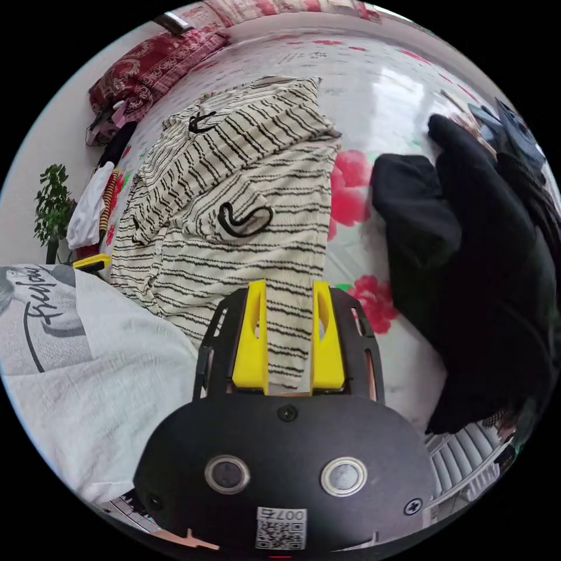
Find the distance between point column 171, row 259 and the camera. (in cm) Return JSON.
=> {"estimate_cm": 29.4}
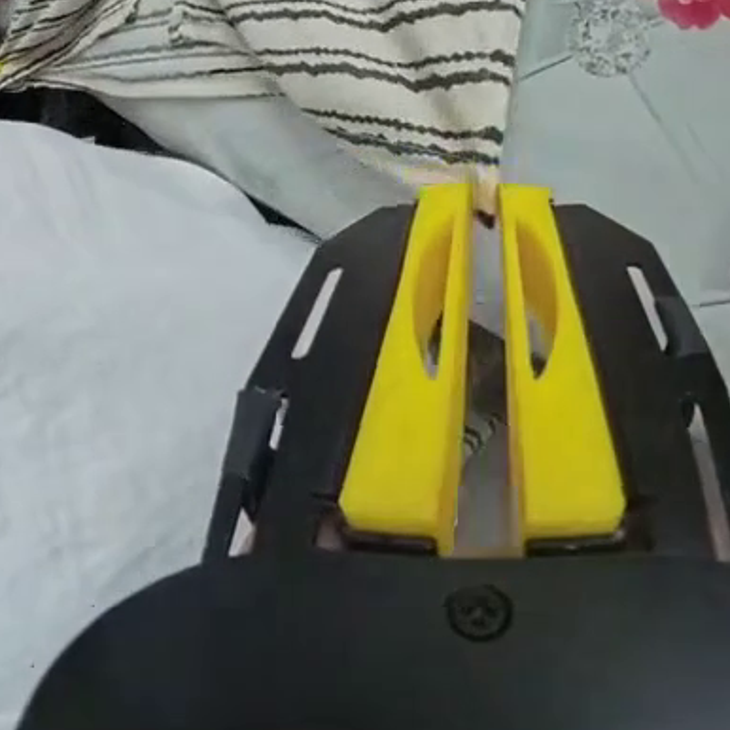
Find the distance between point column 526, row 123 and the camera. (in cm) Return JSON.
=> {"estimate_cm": 23.3}
